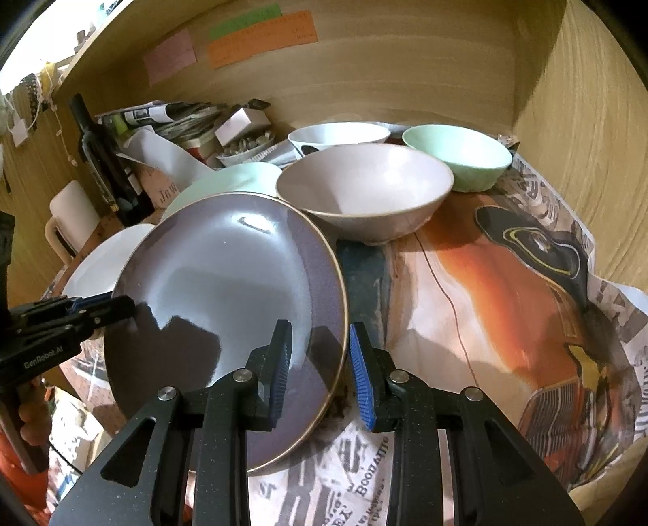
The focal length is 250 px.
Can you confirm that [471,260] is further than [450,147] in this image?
No

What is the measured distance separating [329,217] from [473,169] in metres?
0.17

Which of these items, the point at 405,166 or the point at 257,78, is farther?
the point at 257,78

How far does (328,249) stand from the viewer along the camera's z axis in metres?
0.14

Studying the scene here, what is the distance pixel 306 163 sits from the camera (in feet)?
0.83

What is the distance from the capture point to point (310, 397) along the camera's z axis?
109 millimetres

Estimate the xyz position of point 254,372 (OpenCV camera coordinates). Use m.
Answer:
(-0.021, 0.036, 0.079)

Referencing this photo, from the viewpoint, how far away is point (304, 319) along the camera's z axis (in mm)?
138

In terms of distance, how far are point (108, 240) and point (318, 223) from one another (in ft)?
1.16

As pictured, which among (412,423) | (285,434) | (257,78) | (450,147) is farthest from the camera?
(257,78)

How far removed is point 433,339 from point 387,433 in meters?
0.07

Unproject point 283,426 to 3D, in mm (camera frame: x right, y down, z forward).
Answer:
(-16, 78, 105)

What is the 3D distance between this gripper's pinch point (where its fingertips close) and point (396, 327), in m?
0.06

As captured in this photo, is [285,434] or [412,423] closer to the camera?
[412,423]

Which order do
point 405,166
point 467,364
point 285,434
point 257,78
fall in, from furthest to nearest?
point 257,78
point 405,166
point 467,364
point 285,434

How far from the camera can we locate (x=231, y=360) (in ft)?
0.47

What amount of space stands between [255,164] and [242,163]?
0.096 feet

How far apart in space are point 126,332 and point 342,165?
27.2 cm

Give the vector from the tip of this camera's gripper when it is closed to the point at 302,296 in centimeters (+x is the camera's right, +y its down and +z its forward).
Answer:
(-0.9, -2.0, 1.6)

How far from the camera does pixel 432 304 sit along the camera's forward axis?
158 mm

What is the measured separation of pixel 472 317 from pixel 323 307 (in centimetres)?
9.9

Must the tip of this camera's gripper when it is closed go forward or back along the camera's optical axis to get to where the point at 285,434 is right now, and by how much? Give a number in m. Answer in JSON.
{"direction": "back", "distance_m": 0.028}

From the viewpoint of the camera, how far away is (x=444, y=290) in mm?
163

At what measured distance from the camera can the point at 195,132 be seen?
33.3 cm

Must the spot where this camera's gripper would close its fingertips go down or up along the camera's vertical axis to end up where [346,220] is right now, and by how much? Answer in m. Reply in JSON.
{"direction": "up", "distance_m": 0.067}

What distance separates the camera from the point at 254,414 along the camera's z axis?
0.211 feet

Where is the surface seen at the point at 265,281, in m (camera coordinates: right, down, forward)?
(-0.033, 0.009, 0.161)
